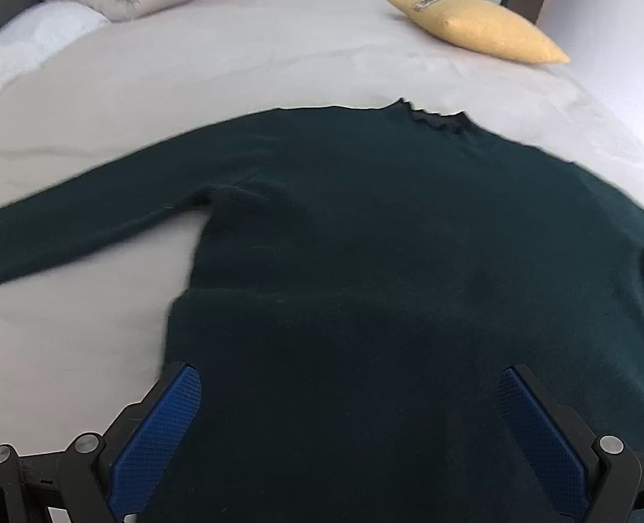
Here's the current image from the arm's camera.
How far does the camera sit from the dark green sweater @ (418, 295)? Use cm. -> roughly 30.0 cm
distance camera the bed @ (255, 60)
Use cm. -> roughly 67.9 cm
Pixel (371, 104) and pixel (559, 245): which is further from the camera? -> pixel (371, 104)
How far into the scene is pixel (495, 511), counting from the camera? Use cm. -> roughly 17.7 cm
